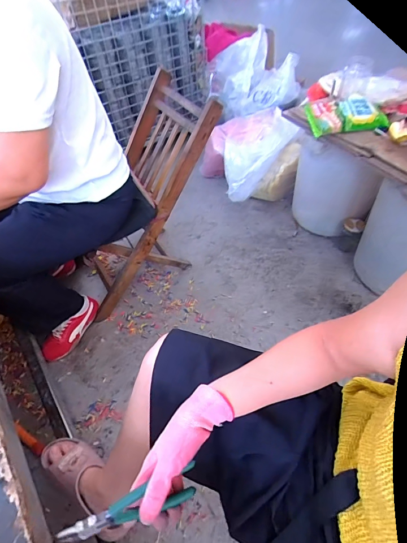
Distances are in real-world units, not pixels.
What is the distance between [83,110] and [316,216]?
949 millimetres

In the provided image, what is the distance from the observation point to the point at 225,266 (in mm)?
1319

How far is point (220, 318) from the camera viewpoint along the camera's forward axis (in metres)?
1.164

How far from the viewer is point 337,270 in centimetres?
126.1

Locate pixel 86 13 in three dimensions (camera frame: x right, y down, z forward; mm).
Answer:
(-479, -1054, 1308)

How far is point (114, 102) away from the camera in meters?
1.521

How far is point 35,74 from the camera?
0.577 meters

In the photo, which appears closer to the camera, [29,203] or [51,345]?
[29,203]

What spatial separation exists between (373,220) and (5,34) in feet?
3.597

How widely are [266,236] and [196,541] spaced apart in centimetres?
106.9

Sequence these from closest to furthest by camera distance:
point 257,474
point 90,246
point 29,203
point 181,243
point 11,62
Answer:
point 257,474 < point 11,62 < point 29,203 < point 90,246 < point 181,243

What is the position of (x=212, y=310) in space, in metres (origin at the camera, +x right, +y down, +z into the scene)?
(0.035, 0.146, 1.189)

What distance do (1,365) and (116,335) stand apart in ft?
1.281

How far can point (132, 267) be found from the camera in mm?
1099

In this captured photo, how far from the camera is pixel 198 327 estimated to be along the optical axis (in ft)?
3.767

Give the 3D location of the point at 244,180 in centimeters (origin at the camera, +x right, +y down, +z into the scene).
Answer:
(17.7, -39.5, 138.4)

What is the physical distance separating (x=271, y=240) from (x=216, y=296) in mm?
381

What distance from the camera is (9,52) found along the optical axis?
0.553 meters

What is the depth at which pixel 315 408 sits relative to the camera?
44.8 centimetres

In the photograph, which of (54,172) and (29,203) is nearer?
(54,172)

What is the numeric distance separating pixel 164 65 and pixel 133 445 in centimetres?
163.7

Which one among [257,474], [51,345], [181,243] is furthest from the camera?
[181,243]

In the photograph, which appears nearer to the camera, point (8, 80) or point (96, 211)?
point (8, 80)
